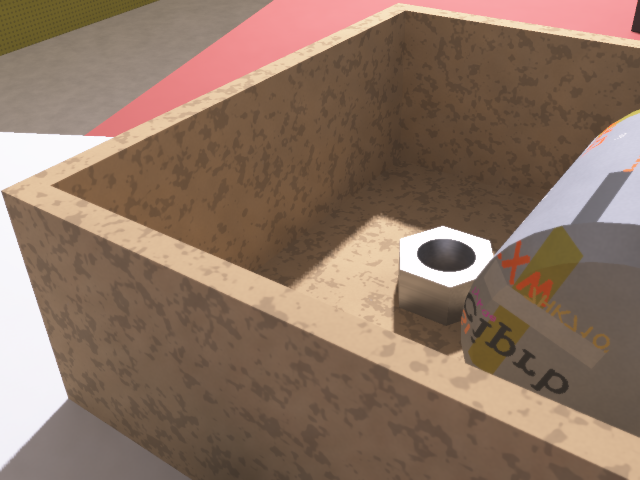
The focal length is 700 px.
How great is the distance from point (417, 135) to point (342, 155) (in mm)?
51

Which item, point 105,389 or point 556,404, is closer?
point 556,404

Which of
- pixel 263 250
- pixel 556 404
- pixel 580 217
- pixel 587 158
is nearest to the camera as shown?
pixel 556 404

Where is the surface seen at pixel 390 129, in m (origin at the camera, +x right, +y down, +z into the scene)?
(0.033, -0.051, 0.323)

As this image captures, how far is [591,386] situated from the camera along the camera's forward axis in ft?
0.51

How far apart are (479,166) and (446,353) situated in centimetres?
11.8

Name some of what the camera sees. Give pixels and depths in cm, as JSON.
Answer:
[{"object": "nut", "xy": [438, 287], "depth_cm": 23.1}]

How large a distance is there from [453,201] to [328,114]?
71 millimetres

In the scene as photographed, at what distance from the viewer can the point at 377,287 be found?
256 mm

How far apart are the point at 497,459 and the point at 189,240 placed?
141mm

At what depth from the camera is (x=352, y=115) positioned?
0.954ft

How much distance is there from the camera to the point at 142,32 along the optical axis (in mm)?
3605

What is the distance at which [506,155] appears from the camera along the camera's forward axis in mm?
305

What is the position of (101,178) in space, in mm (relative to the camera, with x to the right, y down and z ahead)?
(-60, -17, 192)

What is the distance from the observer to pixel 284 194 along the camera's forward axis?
0.27 m

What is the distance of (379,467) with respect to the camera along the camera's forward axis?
0.14 meters

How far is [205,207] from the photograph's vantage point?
23.1cm

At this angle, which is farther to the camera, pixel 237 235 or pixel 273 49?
pixel 273 49
